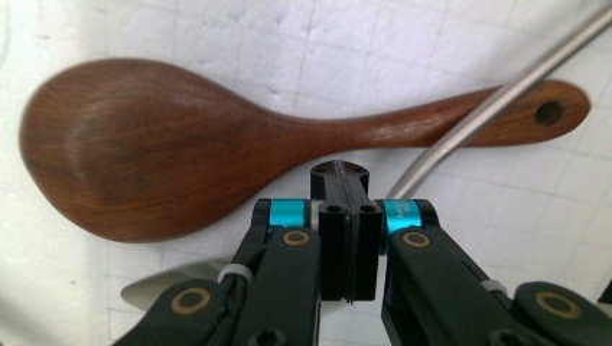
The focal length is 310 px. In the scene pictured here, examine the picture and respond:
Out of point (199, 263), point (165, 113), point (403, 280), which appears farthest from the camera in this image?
point (199, 263)

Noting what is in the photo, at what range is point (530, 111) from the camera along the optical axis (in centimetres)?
11.2

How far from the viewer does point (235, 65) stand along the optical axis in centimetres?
11.7

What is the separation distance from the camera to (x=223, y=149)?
0.114 m

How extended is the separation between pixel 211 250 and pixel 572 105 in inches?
6.08

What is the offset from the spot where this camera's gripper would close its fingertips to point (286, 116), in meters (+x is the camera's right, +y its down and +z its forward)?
(-0.017, -0.029, 0.005)

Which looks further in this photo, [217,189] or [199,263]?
[199,263]

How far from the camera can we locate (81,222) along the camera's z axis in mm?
126

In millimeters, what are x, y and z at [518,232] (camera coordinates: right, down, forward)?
(100, 28, 146)

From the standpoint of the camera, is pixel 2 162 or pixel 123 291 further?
pixel 123 291

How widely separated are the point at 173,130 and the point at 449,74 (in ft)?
0.345

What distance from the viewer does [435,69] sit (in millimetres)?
119

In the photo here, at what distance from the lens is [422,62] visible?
4.66 inches

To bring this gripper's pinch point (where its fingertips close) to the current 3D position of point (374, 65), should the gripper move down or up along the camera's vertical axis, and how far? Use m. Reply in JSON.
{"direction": "up", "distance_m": 0.048}

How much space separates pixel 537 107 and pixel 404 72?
4.8 centimetres

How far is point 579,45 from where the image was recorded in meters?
0.118

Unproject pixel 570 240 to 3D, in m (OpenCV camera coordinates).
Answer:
(0.126, 0.032, 0.148)

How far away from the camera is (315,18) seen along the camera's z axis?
112mm

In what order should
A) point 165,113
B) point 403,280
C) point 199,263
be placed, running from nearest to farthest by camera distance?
1. point 403,280
2. point 165,113
3. point 199,263

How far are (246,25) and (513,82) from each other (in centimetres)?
10.1

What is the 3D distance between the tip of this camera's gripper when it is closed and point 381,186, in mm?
31

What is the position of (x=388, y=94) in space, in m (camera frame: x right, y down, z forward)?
(0.032, -0.031, 0.122)

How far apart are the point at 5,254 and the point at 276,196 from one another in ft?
0.417

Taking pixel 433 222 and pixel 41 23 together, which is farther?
pixel 41 23

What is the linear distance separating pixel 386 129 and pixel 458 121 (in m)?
0.026

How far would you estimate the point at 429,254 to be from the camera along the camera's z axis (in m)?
0.062

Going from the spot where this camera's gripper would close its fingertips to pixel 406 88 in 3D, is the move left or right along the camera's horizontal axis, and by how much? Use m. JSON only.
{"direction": "right", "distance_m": 0.029}
